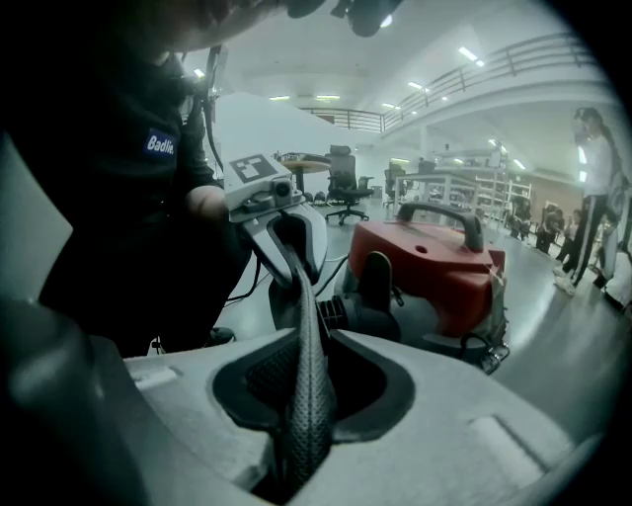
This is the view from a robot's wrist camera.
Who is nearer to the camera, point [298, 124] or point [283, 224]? point [283, 224]
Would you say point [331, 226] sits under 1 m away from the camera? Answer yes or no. no
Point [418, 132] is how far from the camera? 3.04 m
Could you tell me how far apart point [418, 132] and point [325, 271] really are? 5.00 m
